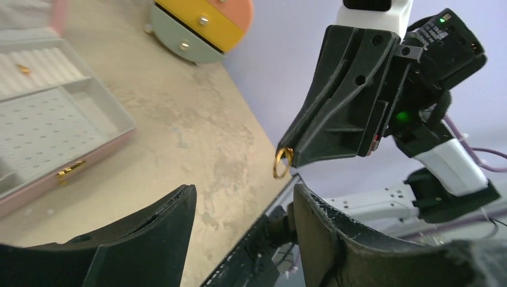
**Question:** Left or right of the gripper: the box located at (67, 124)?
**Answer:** left

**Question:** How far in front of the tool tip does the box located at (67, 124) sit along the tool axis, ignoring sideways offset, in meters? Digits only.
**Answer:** 0.167

